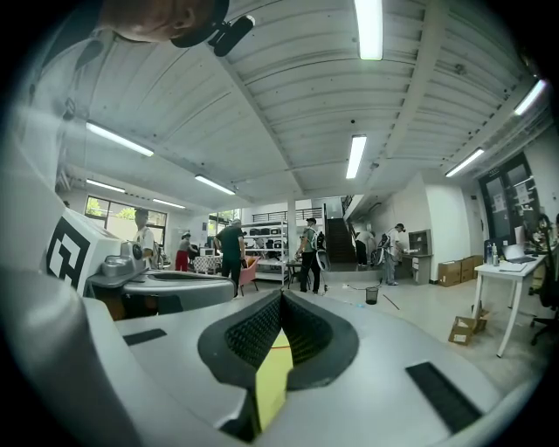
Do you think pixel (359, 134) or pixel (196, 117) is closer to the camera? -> Pixel (196, 117) is nearer.
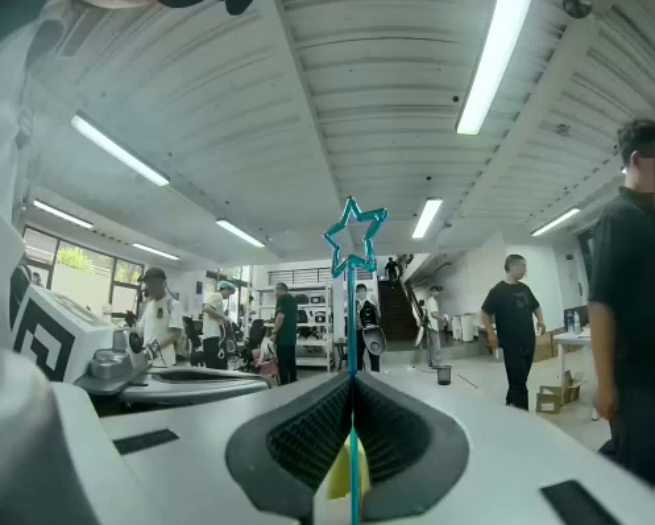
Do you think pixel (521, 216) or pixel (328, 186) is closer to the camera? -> Pixel (328, 186) is nearer.
